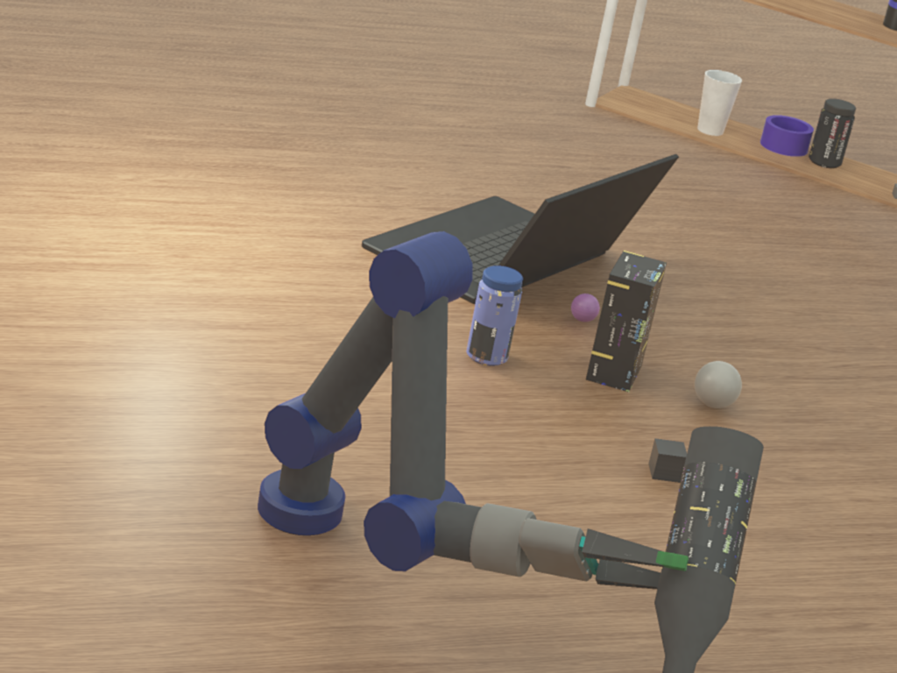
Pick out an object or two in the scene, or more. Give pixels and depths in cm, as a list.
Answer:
- jar [495, 315]: 260.4 cm
- ball [717, 385]: 260.7 cm

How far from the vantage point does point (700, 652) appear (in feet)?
6.089

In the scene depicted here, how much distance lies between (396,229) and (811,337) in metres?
0.678

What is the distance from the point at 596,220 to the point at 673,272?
220 millimetres

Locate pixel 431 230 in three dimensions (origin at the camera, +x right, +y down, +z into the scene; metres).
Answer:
(-0.028, -0.172, 3.010)

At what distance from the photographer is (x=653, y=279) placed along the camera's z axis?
2588mm

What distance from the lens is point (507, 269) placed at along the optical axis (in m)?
2.625

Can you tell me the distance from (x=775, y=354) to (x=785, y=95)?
1.292 metres

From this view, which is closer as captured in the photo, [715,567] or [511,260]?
[715,567]

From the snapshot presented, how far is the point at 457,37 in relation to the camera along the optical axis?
3.972 meters

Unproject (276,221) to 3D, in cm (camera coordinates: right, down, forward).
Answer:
(-27.4, -18.3, 296.8)

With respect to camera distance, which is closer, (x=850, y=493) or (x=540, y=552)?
(x=540, y=552)

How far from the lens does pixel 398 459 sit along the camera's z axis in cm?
196.6

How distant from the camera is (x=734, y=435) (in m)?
1.909

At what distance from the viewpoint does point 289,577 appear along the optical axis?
6.903 feet

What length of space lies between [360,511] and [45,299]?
631mm

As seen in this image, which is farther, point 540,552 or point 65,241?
point 65,241

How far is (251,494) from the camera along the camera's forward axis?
2.245 meters
